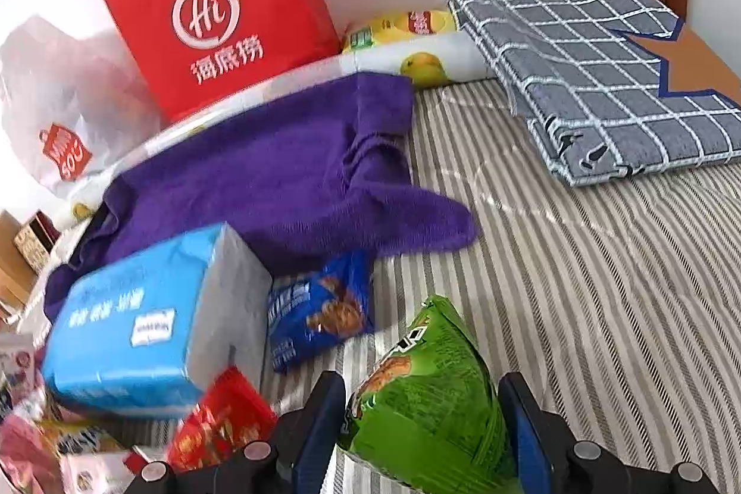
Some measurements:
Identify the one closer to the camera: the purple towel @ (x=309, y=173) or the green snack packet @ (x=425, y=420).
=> green snack packet
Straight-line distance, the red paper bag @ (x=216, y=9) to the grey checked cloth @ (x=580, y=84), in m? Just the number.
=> 0.359
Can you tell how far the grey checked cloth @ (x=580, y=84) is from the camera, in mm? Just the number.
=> 222
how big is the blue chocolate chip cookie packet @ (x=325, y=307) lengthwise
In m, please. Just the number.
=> 0.056
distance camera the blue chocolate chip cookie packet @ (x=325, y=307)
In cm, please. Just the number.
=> 17.2
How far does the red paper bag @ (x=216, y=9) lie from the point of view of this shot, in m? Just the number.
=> 0.252
